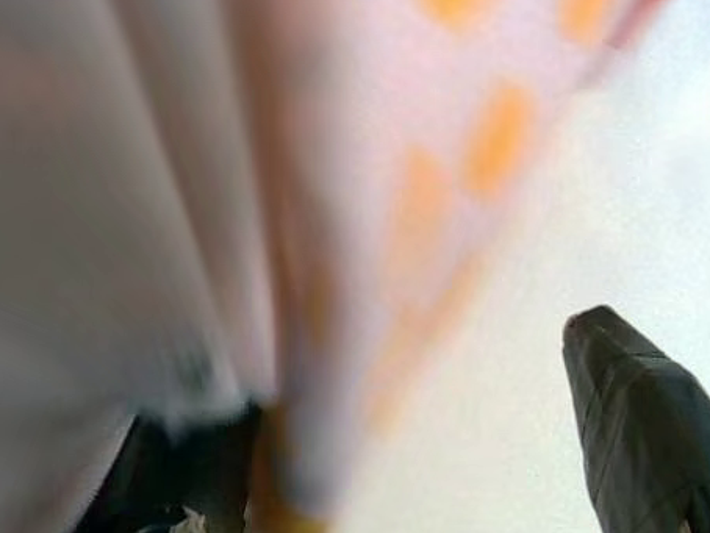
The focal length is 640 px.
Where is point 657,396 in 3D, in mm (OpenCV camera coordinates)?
(36, 16, 76)

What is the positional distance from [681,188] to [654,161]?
0.014 metres

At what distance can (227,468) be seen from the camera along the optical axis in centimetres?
8.0

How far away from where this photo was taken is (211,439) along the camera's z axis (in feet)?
0.264

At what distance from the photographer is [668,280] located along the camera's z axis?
0.210 metres

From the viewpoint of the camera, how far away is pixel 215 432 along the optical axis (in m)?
0.082

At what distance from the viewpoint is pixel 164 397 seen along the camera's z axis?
0.077 m

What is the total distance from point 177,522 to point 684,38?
0.909 ft

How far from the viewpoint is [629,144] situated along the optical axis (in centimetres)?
22.5

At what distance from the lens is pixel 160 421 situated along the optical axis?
7.7cm

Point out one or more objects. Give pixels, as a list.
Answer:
- pillow cloth (164,125)

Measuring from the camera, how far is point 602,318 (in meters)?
0.096

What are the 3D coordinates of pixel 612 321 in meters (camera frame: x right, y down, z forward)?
(0.039, 0.008, 0.095)

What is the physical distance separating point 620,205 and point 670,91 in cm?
6.8
